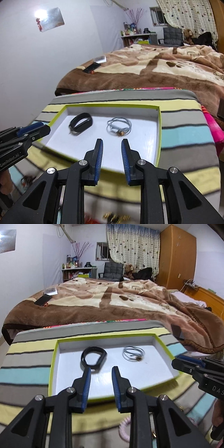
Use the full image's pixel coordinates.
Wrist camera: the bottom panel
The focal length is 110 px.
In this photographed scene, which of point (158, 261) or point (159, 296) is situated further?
point (158, 261)

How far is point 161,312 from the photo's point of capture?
2.307ft

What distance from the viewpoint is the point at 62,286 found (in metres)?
0.926

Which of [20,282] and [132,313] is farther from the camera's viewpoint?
[20,282]

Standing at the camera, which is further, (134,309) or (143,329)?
(134,309)

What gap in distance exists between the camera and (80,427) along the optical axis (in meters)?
0.118

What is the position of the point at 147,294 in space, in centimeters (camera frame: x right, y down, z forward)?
(37.4, -42.4, 99.7)

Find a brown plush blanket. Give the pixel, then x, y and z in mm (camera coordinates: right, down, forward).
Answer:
(102, 305), at (-60, -203, 678)

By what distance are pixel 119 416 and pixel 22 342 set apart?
0.334 meters

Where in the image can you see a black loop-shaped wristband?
(94, 359)

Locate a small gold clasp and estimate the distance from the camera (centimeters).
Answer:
(139, 358), 26.0 centimeters

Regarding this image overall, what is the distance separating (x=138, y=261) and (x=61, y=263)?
1.774 metres

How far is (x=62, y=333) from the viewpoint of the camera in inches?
11.95

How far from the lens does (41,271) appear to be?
1.309m

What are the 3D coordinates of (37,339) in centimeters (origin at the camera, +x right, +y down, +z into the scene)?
(-22.9, 0.8, 26.8)

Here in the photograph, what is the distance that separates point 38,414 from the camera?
0.135 feet

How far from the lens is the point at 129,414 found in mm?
149

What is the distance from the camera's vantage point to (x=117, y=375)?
0.328ft

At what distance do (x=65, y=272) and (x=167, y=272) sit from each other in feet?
7.232

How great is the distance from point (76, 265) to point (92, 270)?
0.477 meters
